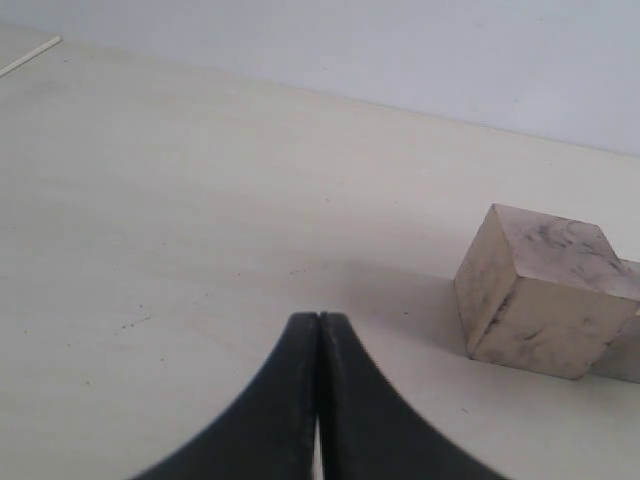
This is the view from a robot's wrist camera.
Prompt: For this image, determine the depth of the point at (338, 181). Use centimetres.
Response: 49.0 cm

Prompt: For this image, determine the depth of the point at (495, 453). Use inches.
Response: 10.9 in

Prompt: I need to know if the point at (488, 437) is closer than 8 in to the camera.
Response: No

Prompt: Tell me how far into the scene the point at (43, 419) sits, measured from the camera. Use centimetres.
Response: 25.9 cm

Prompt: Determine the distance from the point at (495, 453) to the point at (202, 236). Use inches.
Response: 9.9 in

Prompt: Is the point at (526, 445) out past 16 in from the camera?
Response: No

